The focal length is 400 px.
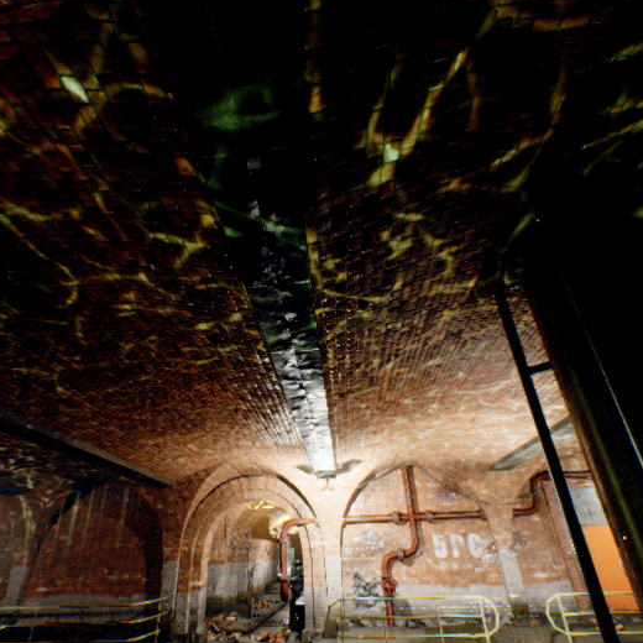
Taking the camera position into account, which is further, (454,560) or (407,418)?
(454,560)

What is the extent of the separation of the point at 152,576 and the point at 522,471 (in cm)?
1164

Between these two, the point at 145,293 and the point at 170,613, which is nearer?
the point at 145,293

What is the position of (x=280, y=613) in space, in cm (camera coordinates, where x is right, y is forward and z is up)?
(-204, 1828, -1438)

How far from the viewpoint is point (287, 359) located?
460 cm

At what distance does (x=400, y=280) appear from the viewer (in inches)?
158

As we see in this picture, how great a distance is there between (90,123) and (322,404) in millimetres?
4601

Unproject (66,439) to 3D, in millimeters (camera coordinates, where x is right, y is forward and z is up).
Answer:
(-4866, 7084, -2263)

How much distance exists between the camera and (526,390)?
3.69 metres

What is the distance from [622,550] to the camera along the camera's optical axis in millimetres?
2647

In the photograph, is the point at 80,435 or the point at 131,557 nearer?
the point at 80,435

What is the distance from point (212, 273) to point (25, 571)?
14275 millimetres

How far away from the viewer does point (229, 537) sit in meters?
16.5

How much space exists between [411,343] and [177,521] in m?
10.6

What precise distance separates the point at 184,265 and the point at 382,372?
348 centimetres

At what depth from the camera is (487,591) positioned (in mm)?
10964

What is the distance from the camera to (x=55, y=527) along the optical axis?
12.3m

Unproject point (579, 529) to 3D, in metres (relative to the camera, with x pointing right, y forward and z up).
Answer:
(1.97, 3.06, -1.61)

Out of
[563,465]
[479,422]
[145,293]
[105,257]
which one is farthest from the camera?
[563,465]

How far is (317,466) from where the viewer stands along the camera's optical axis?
1000cm

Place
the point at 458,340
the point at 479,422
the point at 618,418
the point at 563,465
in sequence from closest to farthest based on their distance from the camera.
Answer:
1. the point at 618,418
2. the point at 458,340
3. the point at 479,422
4. the point at 563,465

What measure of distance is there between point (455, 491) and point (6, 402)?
11988 millimetres

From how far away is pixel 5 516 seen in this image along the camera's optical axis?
1252cm
